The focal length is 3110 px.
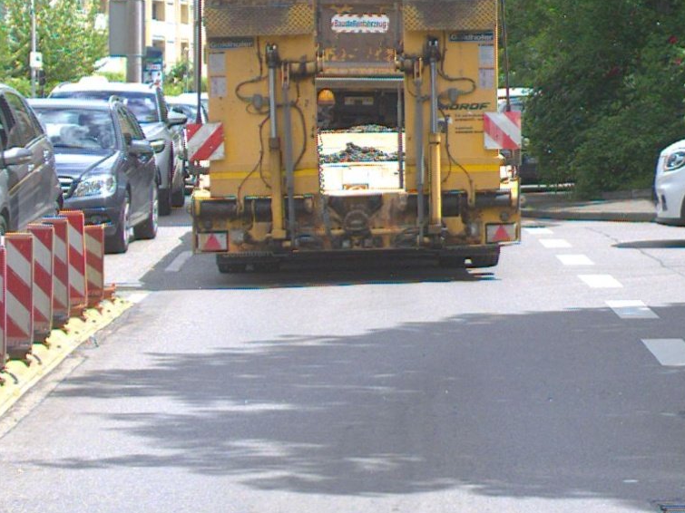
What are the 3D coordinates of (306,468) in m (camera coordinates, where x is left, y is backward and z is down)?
(0.15, -12.62, 0.85)

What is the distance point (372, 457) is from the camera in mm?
12946

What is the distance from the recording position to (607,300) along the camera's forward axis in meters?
21.7

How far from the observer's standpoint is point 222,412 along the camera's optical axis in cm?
1469

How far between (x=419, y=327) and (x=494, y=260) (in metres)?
5.49

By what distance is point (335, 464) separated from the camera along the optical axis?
12.7 metres

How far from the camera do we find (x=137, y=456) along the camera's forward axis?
12.9 meters

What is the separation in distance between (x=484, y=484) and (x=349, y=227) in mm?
11510

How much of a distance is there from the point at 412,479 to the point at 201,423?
2095 millimetres

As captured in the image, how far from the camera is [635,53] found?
137 ft

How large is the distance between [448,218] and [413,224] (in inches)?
12.9

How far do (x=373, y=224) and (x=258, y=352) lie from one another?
19.2 ft

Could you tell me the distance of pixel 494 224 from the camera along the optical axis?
929 inches

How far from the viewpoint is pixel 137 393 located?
15533mm

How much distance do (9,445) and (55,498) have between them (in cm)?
165

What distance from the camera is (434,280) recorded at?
24584mm

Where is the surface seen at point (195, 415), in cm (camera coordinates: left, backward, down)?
(68, -1450, 74)

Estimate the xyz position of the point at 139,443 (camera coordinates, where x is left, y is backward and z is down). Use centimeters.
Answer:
(87, -1333, 79)
